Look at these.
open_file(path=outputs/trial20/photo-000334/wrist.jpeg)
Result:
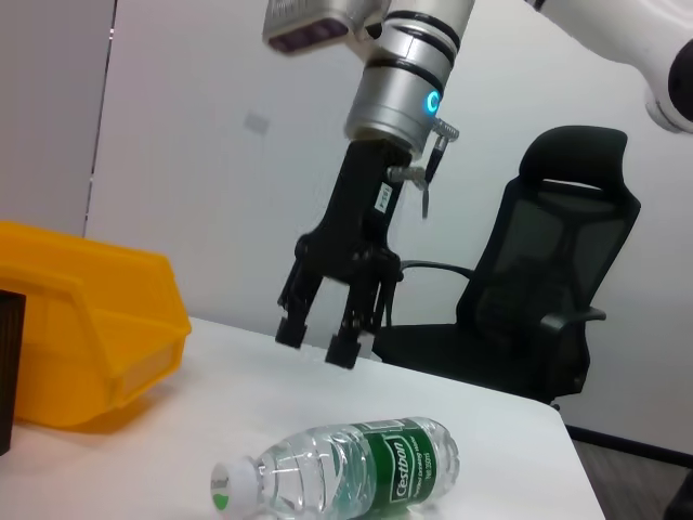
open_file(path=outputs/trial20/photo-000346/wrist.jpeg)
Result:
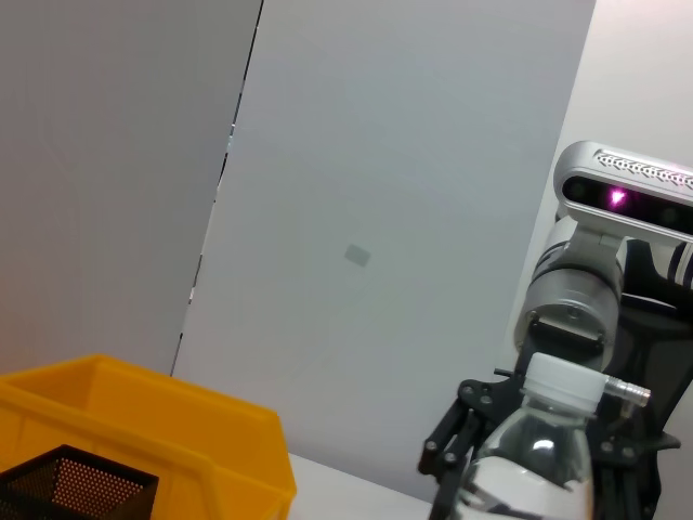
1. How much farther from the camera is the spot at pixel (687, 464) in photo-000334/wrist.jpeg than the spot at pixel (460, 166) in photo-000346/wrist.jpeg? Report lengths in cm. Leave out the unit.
191.3
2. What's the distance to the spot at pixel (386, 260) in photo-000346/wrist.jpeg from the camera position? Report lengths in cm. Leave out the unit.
82.5
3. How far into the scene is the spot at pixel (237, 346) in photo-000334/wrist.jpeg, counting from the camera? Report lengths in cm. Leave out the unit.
76.2
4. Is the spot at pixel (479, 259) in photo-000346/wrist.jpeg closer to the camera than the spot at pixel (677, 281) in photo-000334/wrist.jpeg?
yep
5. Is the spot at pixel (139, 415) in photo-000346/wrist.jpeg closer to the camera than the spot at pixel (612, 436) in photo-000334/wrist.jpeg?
yep
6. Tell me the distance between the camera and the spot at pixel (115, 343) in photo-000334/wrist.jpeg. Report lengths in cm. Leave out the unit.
58.0
